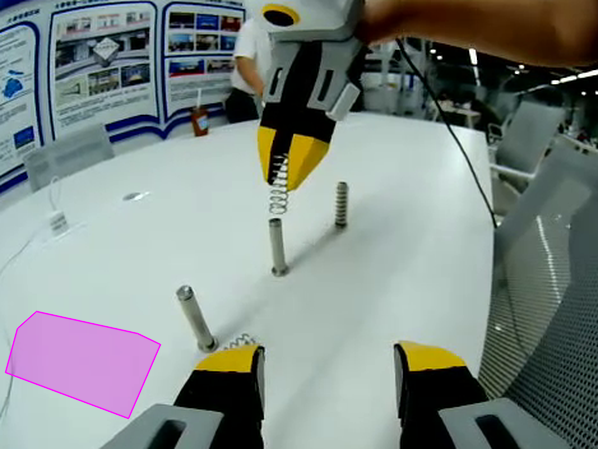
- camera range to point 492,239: 299 mm
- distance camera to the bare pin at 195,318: 167 mm
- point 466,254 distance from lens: 275 mm
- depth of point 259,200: 425 mm
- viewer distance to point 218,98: 2446 mm
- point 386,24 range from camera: 177 mm
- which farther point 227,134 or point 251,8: Point 227,134
